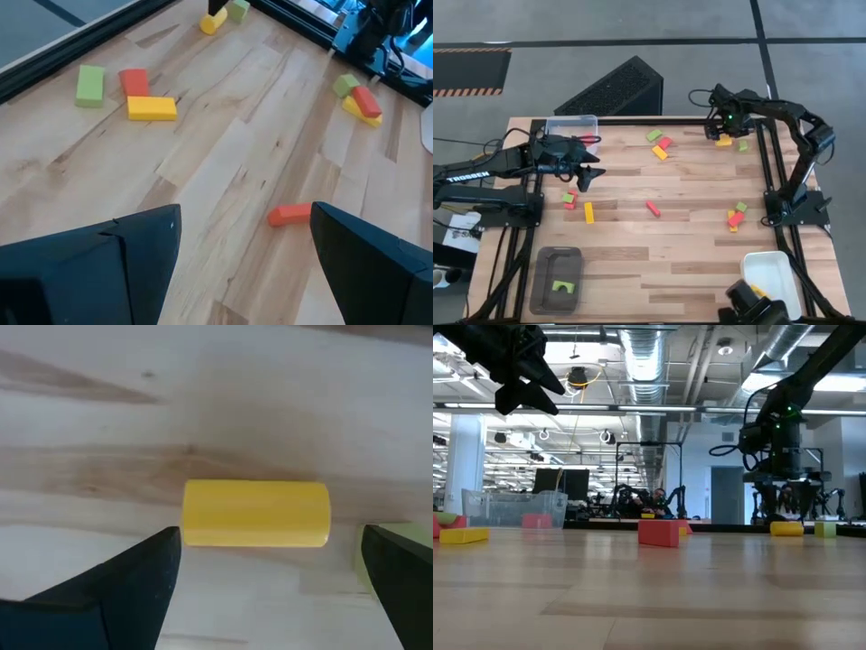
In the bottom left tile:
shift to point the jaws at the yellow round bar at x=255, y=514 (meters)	left by 0.006 and up by 0.005
